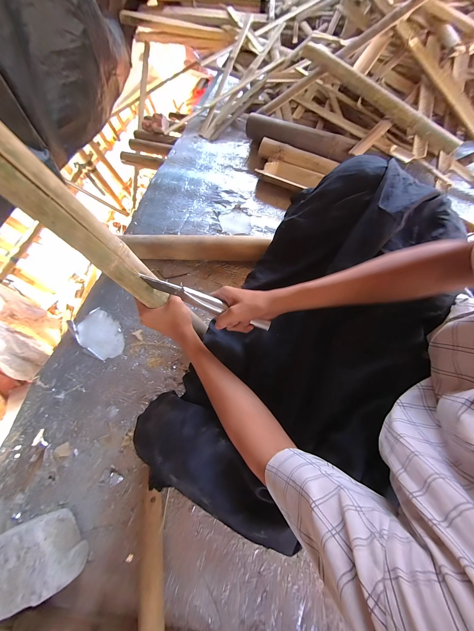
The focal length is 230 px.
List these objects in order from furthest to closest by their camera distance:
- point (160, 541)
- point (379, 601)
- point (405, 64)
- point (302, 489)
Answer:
point (405, 64), point (160, 541), point (302, 489), point (379, 601)

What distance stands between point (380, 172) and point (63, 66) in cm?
108.5

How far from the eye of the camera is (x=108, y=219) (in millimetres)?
1361

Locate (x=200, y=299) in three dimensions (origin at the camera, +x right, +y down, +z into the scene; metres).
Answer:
(-0.068, -0.029, 0.420)

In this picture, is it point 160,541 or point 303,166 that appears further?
point 303,166

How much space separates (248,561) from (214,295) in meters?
0.500

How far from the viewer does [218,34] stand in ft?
3.334

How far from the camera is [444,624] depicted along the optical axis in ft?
0.387

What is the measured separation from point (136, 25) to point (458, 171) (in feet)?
4.954

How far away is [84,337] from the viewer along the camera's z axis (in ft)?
2.053

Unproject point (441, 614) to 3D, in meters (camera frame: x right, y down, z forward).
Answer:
(0.110, 0.160, 0.122)

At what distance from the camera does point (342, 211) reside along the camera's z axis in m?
0.454

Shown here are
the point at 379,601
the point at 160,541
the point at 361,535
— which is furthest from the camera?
the point at 160,541

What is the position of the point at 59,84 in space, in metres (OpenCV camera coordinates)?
(-0.628, -0.818, 0.801)

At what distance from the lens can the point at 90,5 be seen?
75.6cm

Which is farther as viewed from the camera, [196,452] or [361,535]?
[196,452]

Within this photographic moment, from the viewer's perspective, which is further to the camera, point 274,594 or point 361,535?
point 274,594

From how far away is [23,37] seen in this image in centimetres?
71.3

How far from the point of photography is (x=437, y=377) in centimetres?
30.0

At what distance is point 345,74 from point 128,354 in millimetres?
982

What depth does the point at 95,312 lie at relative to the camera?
0.646 metres

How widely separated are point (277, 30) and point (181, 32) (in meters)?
0.488

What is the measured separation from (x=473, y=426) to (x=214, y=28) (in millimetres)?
1613
